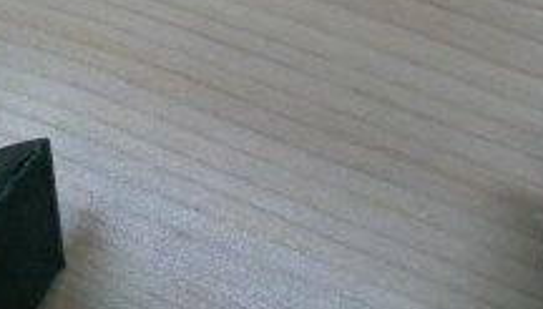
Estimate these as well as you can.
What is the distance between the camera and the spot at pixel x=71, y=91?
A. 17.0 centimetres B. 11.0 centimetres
B. 11.0 centimetres
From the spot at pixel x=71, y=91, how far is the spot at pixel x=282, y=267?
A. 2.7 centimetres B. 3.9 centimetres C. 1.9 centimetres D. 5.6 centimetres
D. 5.6 centimetres
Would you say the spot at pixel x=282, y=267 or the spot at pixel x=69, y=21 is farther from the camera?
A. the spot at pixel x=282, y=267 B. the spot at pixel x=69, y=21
B. the spot at pixel x=69, y=21
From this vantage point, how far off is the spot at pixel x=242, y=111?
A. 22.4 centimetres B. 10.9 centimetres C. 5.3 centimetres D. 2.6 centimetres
B. 10.9 centimetres
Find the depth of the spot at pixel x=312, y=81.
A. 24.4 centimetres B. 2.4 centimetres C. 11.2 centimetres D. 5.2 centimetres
C. 11.2 centimetres
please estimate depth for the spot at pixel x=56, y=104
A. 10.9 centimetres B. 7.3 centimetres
A. 10.9 centimetres
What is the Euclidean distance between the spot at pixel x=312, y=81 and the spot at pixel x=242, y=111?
1.6 centimetres
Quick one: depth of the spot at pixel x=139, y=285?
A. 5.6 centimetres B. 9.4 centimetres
B. 9.4 centimetres
